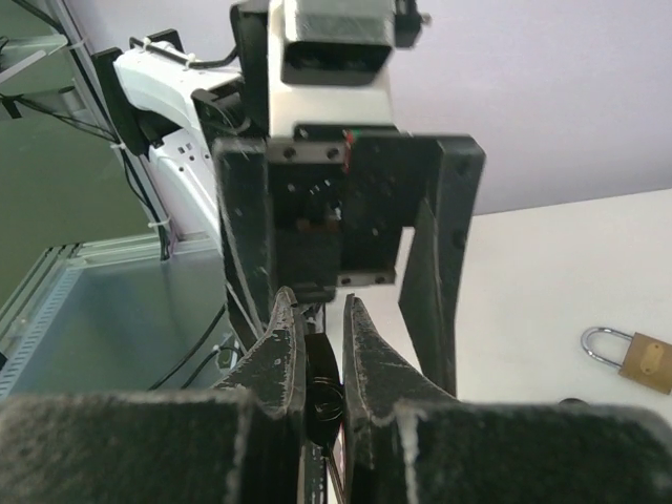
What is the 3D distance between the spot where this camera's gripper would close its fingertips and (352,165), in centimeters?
7.8

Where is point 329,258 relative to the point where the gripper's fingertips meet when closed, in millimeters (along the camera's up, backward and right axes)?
(13, -81, -1)

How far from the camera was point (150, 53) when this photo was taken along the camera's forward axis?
452 mm

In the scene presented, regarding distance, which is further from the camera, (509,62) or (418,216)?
(509,62)

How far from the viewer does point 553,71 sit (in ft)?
2.320

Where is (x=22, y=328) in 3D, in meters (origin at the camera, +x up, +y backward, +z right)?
(-0.128, -0.750, -0.527)

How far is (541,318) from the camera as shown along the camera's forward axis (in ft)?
1.984

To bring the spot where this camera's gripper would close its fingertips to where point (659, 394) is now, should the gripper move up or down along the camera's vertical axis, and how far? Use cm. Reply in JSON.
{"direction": "down", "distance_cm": 14.1}

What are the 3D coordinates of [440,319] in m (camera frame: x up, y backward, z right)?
(-0.031, -0.205, 0.047)

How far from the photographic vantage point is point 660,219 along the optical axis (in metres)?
0.716

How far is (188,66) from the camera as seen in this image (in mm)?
410

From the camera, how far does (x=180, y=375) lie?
62.3cm

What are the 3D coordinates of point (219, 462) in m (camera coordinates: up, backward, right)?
(-0.015, -0.031, -0.008)

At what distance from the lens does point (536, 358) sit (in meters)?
0.559

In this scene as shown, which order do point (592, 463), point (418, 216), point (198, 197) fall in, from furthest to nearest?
1. point (198, 197)
2. point (418, 216)
3. point (592, 463)

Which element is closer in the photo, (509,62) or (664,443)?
(664,443)

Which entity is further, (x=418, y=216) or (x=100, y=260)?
(x=100, y=260)

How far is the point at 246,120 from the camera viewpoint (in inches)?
12.18

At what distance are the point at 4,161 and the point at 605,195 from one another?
5.040 ft

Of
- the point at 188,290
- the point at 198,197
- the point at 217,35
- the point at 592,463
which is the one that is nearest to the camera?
the point at 592,463

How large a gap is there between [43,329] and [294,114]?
736 millimetres

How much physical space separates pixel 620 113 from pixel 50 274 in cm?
106.2

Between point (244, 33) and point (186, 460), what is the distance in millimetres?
255

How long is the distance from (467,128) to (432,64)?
12.9cm

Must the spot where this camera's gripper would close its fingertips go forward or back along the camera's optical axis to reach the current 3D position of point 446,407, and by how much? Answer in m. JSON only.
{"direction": "back", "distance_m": 0.115}

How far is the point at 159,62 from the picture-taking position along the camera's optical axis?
425mm

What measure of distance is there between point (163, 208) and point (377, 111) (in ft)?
2.340
